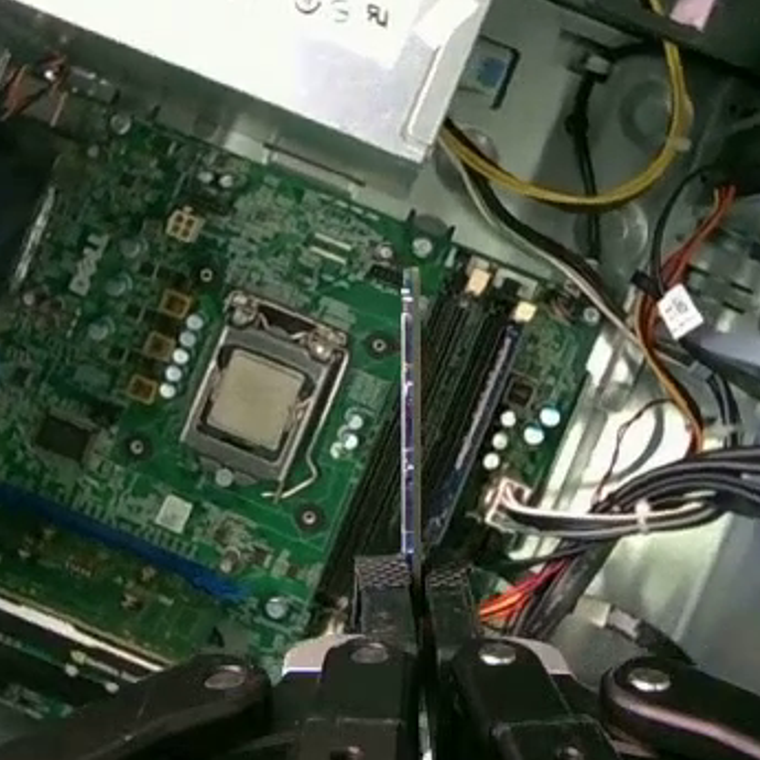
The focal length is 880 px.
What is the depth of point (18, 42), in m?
0.30
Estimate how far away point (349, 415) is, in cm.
34.8
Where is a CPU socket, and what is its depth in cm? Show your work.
Pixel: (274, 373)
Edge pixels: (239, 472), (293, 314)
Size in the image = sqrt((293 - 239)**2 + (472 - 314)**2) = 167 px
Physical size ~ 6.6 cm
Depth = focal length * physical size / size in the image = 880 * 6.6 / 167 = 34.8 cm
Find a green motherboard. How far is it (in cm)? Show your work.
Pixel: (148, 479)
Edge pixels: (38, 606), (236, 157)
Size in the image = sqrt((236 - 38)**2 + (606 - 157)**2) = 491 px
Physical size ~ 17.7 cm
Depth = focal length * physical size / size in the image = 880 * 17.7 / 491 = 31.7 cm
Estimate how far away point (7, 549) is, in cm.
30.5
